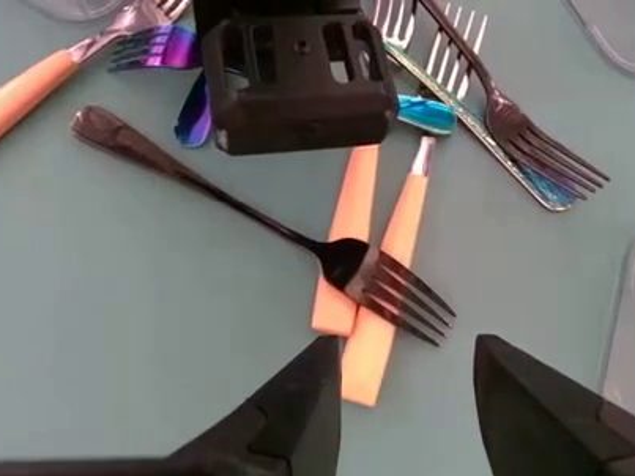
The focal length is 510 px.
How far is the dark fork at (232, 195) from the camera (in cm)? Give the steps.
Actual size ≈ 20.2 cm
Edge pixels: (84, 107), (449, 325)
Apparent size = √((449 - 84)² + (325 - 107)²) = 425 px
Depth = focal length · actual size / apparent size = 510 · 20.2 / 425 = 24.2 cm
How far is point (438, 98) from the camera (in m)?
0.258
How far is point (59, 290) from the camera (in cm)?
22.8
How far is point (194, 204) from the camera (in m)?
0.241
